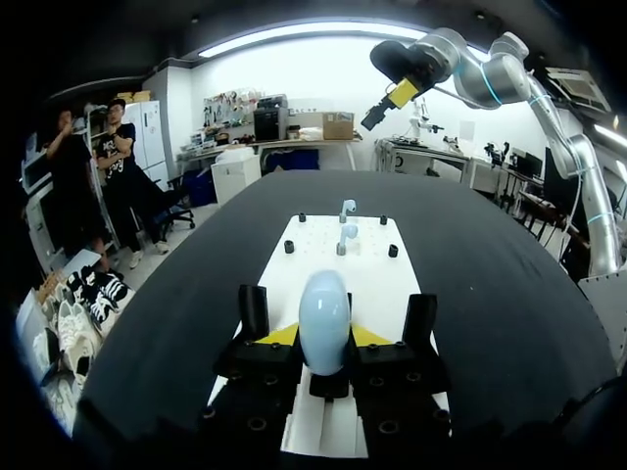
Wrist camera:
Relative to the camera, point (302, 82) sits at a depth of 2.307 meters.
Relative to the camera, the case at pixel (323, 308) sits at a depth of 0.088 meters.
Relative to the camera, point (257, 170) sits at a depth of 2.188 meters.
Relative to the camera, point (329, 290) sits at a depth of 0.097 meters.
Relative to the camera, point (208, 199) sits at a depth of 2.564 meters.
